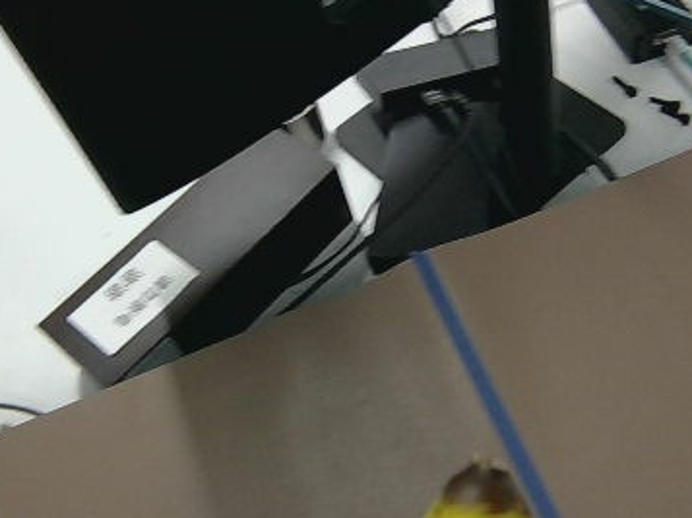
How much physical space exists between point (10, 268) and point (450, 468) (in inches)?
17.23

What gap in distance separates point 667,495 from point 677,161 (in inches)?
8.38

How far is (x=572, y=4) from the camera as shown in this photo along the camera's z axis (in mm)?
787

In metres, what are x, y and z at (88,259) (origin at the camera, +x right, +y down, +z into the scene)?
(-0.209, 0.000, 0.737)

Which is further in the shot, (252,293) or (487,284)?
(252,293)

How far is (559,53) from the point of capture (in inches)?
29.85

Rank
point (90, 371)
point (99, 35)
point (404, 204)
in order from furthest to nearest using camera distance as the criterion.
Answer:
point (404, 204)
point (90, 371)
point (99, 35)

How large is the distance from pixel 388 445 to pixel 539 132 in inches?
10.13

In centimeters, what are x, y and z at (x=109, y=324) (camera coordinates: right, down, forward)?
(-15.9, 4.4, 61.4)

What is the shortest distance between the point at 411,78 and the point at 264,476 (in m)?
0.340

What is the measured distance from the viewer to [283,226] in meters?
0.643

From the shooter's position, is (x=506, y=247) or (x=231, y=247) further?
(x=231, y=247)

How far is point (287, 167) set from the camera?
65.8 cm

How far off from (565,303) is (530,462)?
9.7 cm

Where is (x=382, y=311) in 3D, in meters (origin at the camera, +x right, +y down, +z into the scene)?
(0.022, 0.031, 0.534)

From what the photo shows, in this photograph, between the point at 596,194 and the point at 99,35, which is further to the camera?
the point at 596,194

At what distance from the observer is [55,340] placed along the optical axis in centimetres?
61.5

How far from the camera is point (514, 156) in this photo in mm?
643

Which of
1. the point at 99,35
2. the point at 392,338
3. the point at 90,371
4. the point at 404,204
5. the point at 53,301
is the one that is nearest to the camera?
the point at 99,35

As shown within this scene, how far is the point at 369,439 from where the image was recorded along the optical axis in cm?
49.4

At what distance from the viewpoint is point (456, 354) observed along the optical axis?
0.510 meters

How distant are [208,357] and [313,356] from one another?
2.52 inches

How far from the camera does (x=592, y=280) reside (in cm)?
51.9
